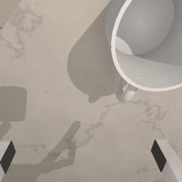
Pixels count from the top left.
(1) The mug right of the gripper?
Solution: Yes
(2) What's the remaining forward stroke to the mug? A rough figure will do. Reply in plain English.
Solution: 132 mm more.
